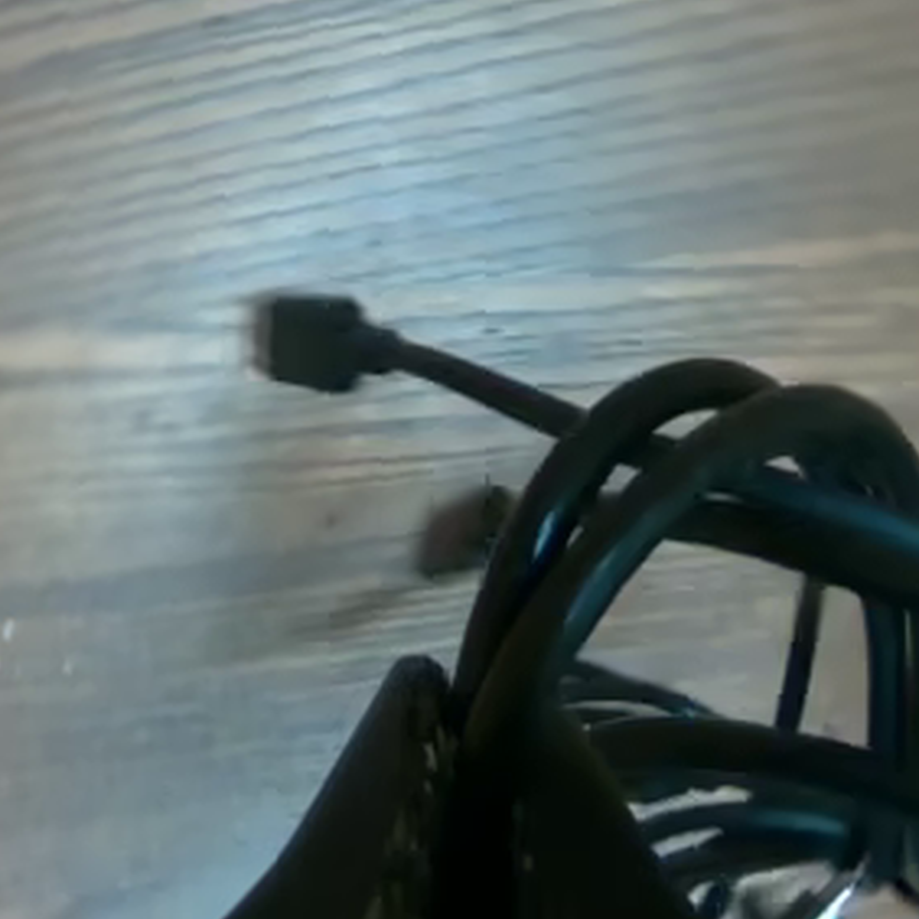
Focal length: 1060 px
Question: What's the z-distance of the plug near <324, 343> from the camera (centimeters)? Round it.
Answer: ~32 centimeters

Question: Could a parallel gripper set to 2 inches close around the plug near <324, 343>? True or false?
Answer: true

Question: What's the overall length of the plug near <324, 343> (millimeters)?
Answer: ~40 millimeters

